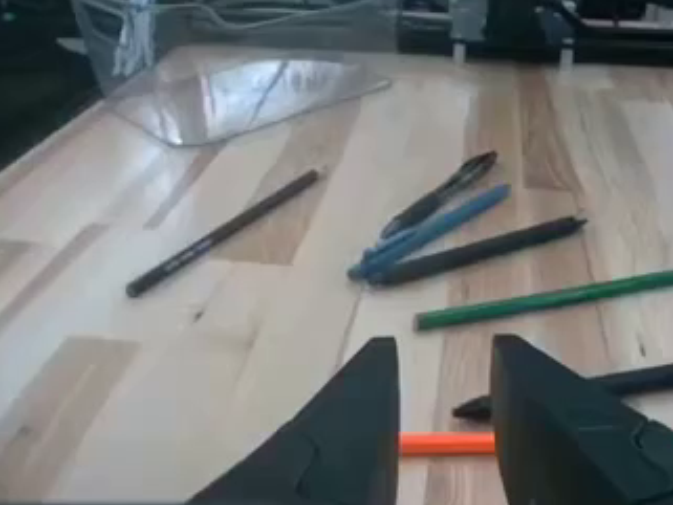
The axial distance from the jaws to the green pencil at [663, 279] is twenty-four centimetres.
The remaining forward travel before the fingers are even with the blue pen at [458, 216] is thirty centimetres.
The forward offset of the dark pencil at [254, 214] from the gripper's fingertips along the gripper's pointing direction is thirty-one centimetres.
